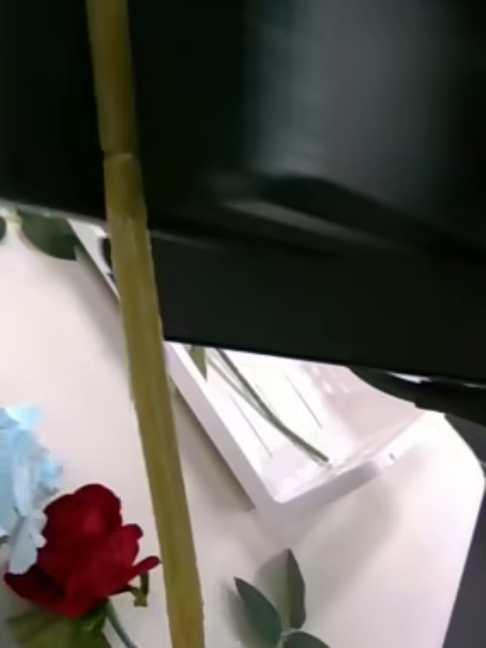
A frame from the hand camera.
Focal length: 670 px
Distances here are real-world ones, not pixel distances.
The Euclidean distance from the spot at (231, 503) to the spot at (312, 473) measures 0.12 meters.
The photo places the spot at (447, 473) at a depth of 0.87 meters.
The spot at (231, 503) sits 0.57 meters from the camera.
